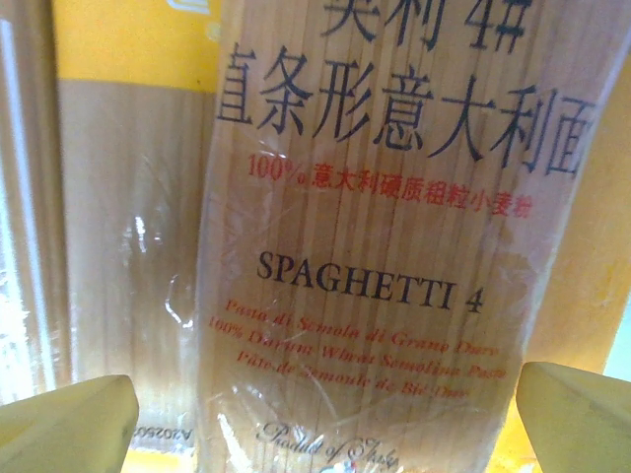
Looking through the camera, the spaghetti package at x=394, y=247 is about 7 cm away.
Point x=179, y=189 sits 9 cm from the camera.
Measured from the camera, point x=175, y=372 is 11 cm away.
From the lens, point x=33, y=169 is about 10 cm away.
Point x=606, y=185 appears at a camera distance of 9 cm.
As for point x=516, y=272 and point x=75, y=313, the farther away is point x=75, y=313.
The picture puts point x=556, y=111 at a depth of 7 cm.
